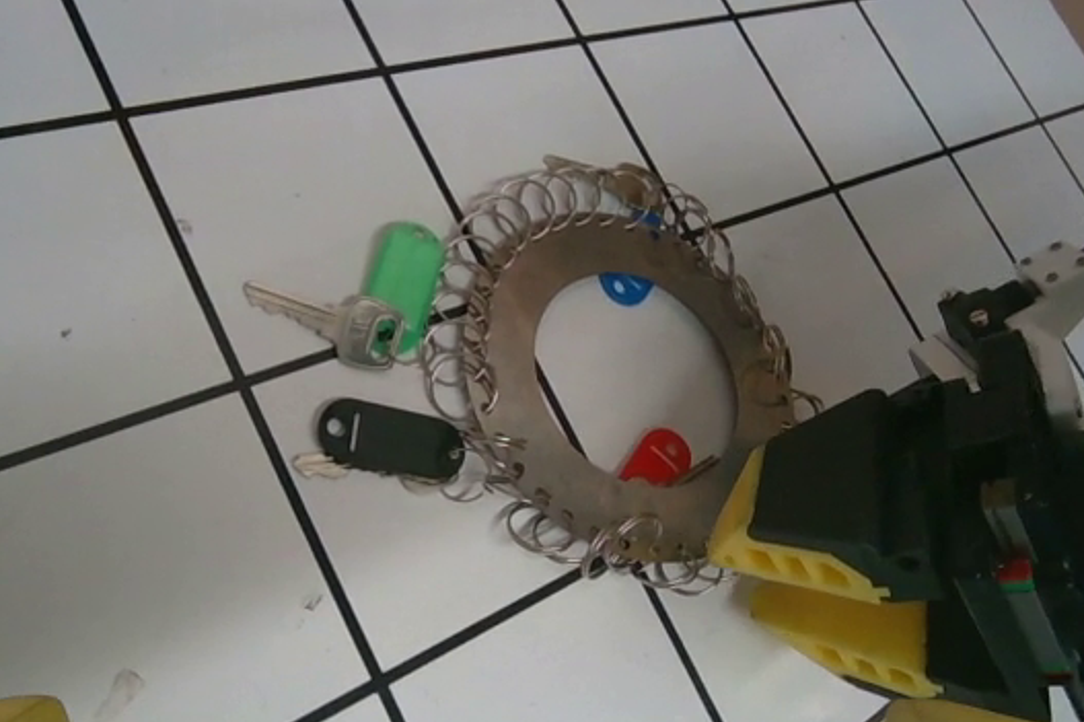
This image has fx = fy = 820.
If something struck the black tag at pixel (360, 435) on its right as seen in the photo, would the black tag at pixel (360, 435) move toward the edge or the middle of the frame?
the edge
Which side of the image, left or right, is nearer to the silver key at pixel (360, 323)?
left
